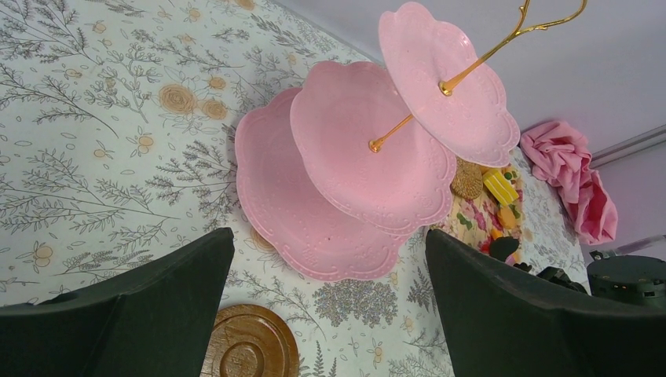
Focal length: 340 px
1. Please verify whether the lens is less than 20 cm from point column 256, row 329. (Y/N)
N.
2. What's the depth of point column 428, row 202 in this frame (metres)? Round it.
Roughly 0.36 m from the viewpoint.
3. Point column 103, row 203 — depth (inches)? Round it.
I'd say 12 in.
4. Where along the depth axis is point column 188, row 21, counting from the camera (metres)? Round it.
Close to 0.43 m.
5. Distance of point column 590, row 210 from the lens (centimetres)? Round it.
That's 73 cm.
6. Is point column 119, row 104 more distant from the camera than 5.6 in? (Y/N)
Y.
